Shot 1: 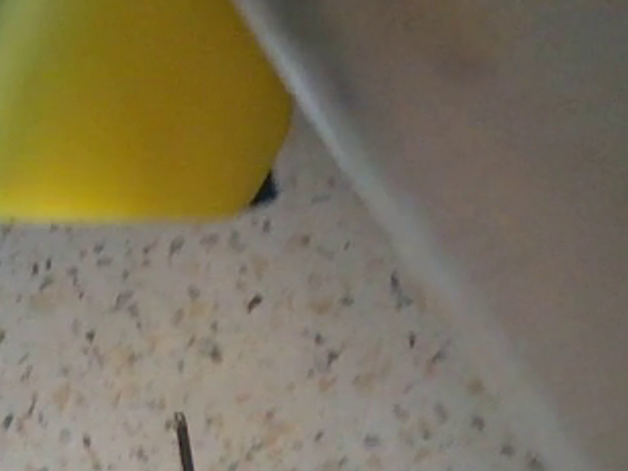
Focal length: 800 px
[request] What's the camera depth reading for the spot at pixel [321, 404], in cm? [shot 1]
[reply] The camera is 13.9 cm from the spot at pixel [321, 404].
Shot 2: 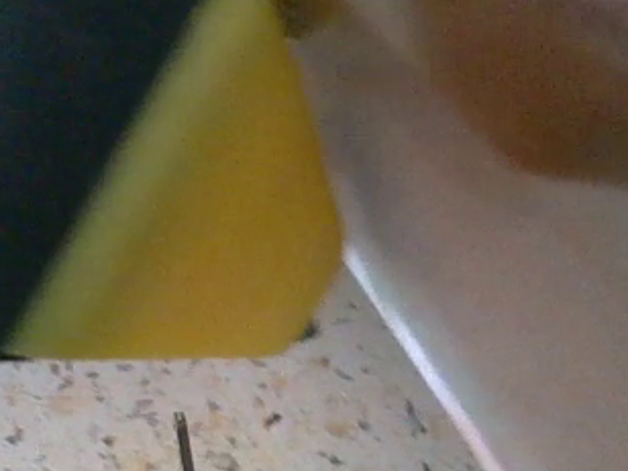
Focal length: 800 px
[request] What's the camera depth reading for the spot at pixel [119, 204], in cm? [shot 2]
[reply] Close to 6.2 cm.
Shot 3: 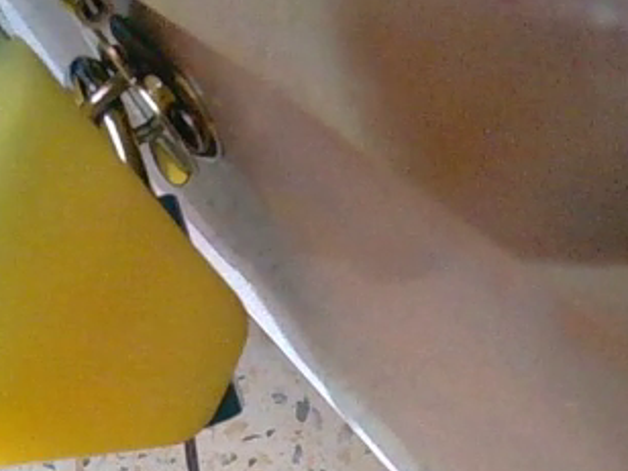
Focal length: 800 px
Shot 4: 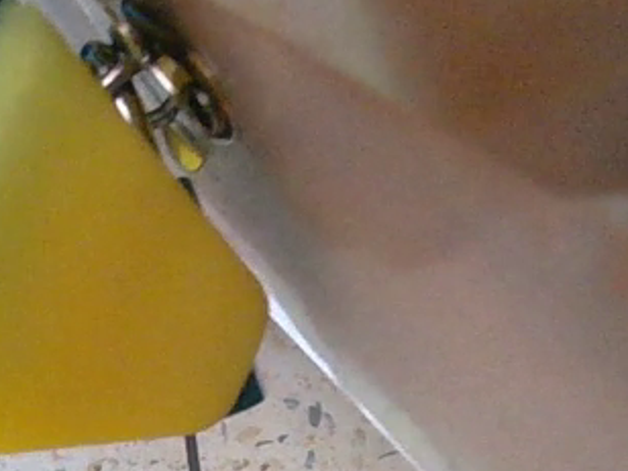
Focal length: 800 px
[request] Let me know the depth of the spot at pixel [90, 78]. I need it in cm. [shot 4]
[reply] Estimated at 5.9 cm.
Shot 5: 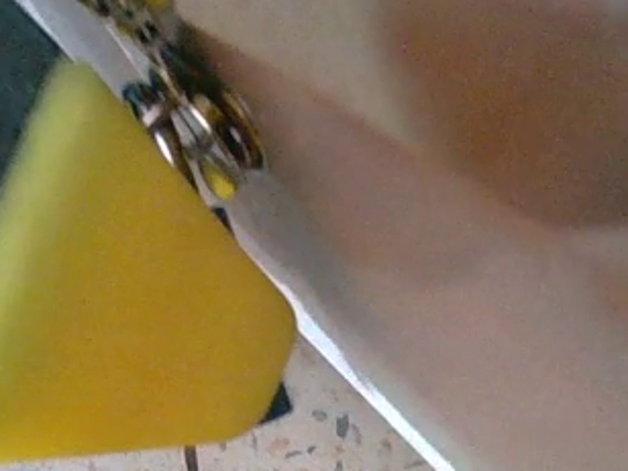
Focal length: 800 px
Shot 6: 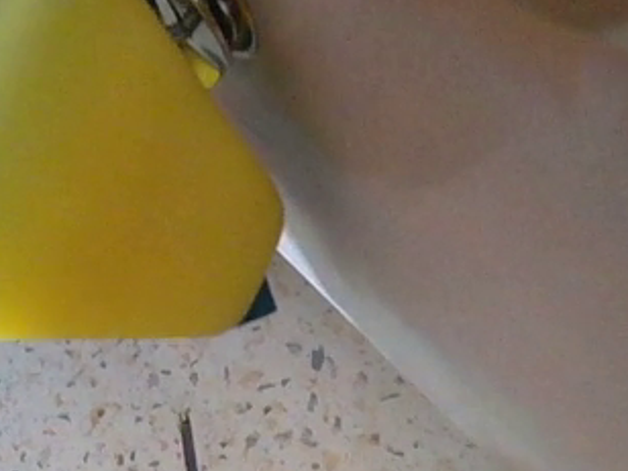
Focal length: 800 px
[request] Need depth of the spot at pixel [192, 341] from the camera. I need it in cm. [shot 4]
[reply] Estimated at 7.2 cm.
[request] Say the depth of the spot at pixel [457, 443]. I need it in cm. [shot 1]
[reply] Depth: 13.3 cm.
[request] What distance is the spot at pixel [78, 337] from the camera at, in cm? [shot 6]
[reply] Maybe 6.6 cm.
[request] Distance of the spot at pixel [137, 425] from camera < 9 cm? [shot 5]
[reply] Yes.
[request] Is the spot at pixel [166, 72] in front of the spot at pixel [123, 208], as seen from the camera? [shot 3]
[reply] No.
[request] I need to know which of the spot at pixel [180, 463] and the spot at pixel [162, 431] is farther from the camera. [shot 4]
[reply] It's the spot at pixel [180, 463].
